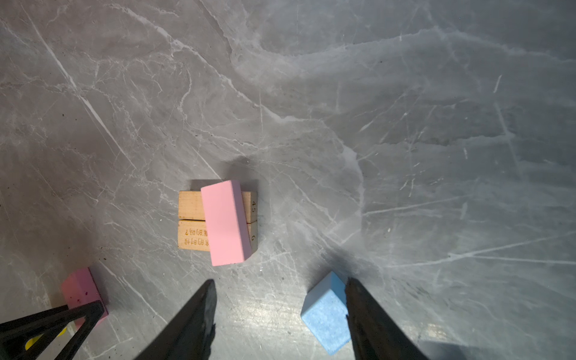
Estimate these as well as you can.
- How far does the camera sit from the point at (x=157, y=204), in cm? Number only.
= 21.7
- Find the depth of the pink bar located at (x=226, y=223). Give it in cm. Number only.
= 16.0
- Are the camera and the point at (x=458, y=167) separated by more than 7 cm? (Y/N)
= Y
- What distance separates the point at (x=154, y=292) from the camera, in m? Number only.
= 0.213
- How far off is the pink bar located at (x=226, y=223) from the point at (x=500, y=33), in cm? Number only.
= 23.2
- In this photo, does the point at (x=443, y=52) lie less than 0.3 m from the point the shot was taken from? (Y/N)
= Y
